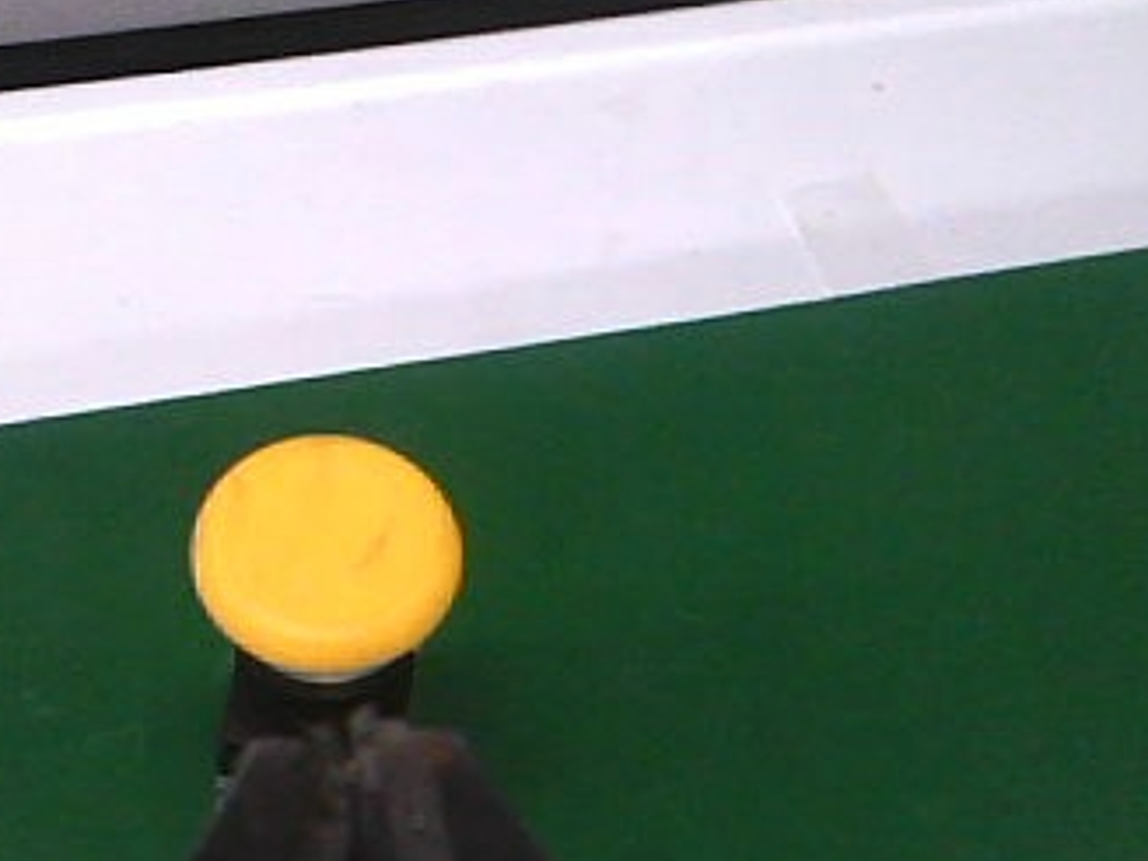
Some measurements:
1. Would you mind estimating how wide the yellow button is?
4 centimeters wide.
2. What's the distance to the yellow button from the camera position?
Looks like 24 centimeters.
